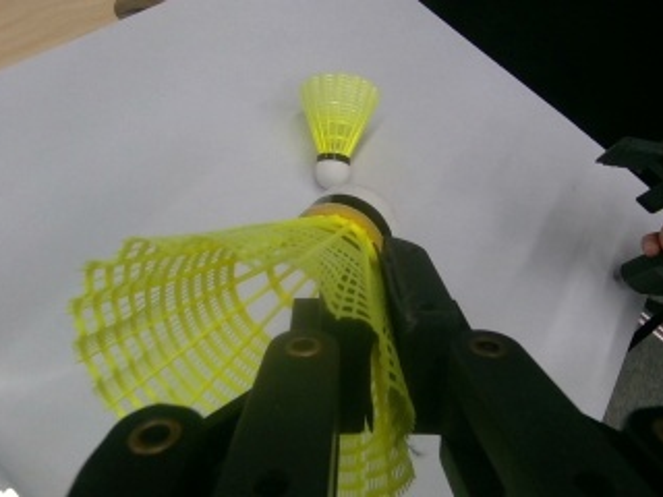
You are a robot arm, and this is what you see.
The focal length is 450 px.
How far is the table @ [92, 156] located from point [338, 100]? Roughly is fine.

0.18 metres.

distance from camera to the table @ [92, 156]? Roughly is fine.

0.30 metres.

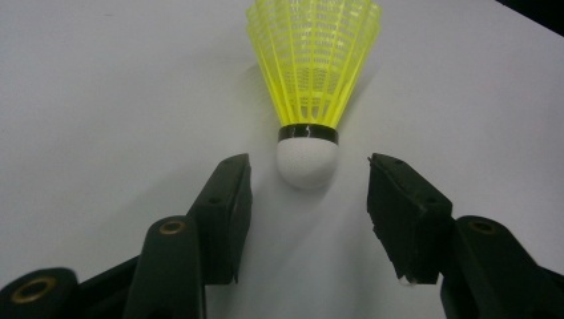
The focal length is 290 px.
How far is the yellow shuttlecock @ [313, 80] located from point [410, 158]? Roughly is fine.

0.07 metres.

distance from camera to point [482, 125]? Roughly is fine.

0.18 metres.

